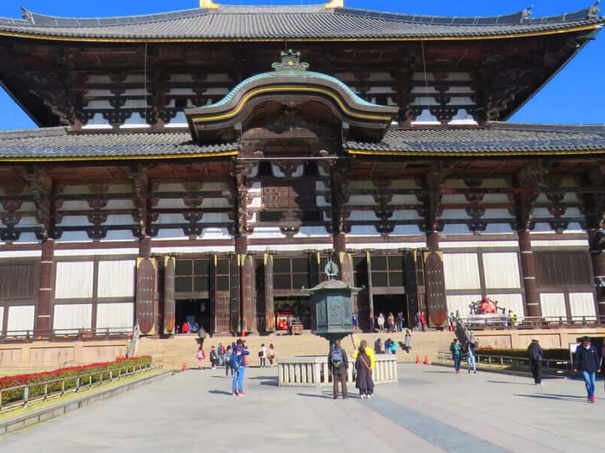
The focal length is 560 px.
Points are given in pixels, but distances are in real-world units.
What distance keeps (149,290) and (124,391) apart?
1042cm

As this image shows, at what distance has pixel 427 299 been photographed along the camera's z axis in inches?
1080

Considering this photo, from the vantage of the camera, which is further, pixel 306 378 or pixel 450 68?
pixel 450 68

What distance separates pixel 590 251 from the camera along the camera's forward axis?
28896 millimetres

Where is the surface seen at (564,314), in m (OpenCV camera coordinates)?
(12.62, 4.26, 27.89)

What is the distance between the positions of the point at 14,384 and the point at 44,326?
14.1 meters

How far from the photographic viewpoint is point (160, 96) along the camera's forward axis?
97.8 feet

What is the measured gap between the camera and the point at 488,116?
31.3 metres

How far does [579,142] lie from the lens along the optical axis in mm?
27135

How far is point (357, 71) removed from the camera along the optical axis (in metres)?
31.2

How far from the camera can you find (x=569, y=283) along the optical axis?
2839 cm

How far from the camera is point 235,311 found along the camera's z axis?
26.2 m

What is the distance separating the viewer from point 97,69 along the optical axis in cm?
2955

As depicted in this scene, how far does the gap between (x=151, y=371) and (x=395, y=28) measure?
23138 millimetres

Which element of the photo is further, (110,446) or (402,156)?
(402,156)

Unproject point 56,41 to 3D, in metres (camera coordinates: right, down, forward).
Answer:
(-12.15, -9.12, 27.14)

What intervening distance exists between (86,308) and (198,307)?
7.31 m

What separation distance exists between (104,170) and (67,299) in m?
6.33

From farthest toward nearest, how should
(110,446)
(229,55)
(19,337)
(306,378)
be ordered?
(229,55) → (19,337) → (306,378) → (110,446)

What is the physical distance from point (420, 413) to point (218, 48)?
74.7 feet

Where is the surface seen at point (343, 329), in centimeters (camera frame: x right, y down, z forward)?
(129, 327, 1814)

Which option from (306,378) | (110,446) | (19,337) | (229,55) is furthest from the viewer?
(229,55)

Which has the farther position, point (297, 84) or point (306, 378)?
point (297, 84)
